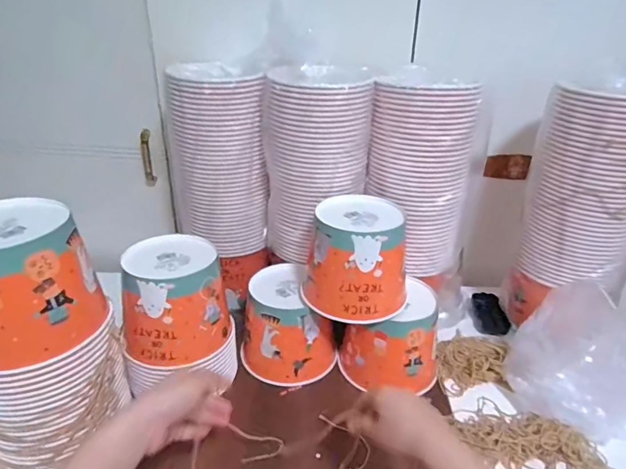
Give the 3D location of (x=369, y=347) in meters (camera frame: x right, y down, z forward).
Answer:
(0.086, 0.172, 0.683)

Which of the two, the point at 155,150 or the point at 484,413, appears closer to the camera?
the point at 484,413

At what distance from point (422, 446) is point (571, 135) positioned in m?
0.509

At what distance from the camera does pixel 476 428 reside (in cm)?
61.8

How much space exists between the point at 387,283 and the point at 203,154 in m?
0.357

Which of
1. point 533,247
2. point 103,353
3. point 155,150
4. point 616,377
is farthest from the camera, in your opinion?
point 155,150

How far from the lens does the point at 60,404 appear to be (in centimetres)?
50.0

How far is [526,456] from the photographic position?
59.9 centimetres

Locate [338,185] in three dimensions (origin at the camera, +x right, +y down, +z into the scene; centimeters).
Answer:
(4.1, -7.9, 71.4)

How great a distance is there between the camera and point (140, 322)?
1.990 feet

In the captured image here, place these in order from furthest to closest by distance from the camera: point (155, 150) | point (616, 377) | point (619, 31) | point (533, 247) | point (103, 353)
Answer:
1. point (619, 31)
2. point (155, 150)
3. point (533, 247)
4. point (616, 377)
5. point (103, 353)

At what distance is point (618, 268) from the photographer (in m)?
0.700

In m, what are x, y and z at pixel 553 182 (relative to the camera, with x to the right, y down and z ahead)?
(0.371, -0.080, 0.692)

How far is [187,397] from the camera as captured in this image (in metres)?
0.437

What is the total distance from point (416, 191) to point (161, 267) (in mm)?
397

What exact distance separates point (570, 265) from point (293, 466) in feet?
1.686

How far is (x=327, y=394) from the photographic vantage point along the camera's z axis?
2.355 ft

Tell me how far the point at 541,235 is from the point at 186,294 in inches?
22.20

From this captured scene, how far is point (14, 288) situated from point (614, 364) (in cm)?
75.6

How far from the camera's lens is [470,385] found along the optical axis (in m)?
0.709

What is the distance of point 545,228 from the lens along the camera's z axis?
0.722 meters

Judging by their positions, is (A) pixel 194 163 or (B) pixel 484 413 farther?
(A) pixel 194 163

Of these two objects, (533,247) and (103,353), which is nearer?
(103,353)
